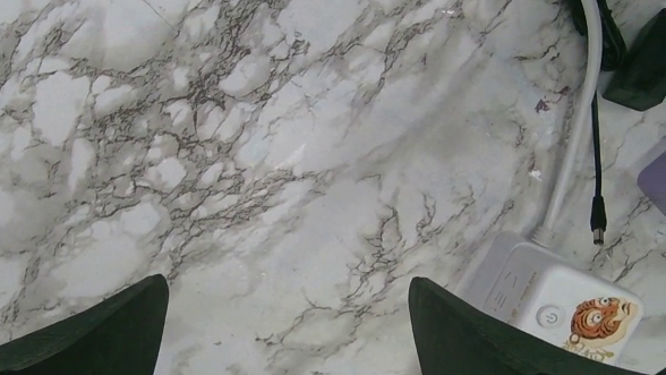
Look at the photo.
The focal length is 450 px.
Suppose I mirror this picture across its vertical axis. Would the purple power strip at (x=649, y=173) then appear on the left or right? Format: JSON
Answer:
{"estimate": "left"}
To tow the white power strip at (x=519, y=282) toward the nearer side edge of the picture, do you pull it right? Format: JSON
Answer:
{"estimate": "yes"}
Seen from the wrist camera, if the gripper carried a box over to the white power strip at (x=519, y=282), which way would the gripper move, left or right? Format: JSON
Answer:
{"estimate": "right"}
Which way do you tap the marble, left or right in this view, to close the gap between it and the purple power strip at (x=649, y=173)? Format: JSON
Answer:
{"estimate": "right"}
If a banner gradually covered the image from the bottom up, which of the white power strip at (x=519, y=282) or the marble would be hidden first? Format: JSON
Answer:
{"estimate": "the white power strip"}
